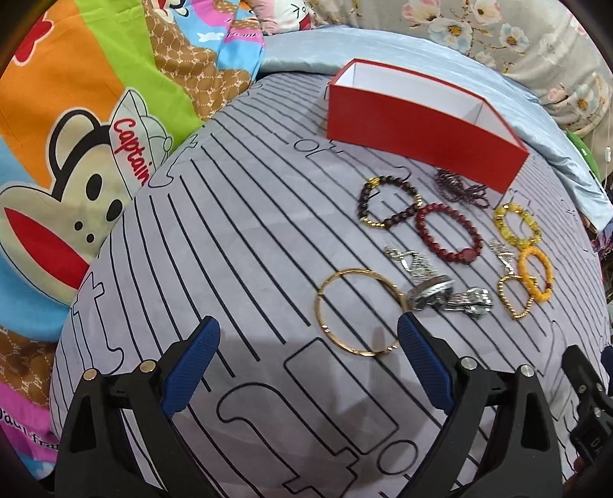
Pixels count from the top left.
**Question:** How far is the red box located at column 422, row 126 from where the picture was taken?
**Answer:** 19.2 centimeters

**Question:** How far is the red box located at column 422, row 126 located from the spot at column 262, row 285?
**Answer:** 20.8 centimeters

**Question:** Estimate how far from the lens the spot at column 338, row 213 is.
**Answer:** 18.4 centimeters

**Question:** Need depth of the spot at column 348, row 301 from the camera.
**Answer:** 14.6 centimeters

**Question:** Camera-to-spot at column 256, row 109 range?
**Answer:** 28.1 centimeters

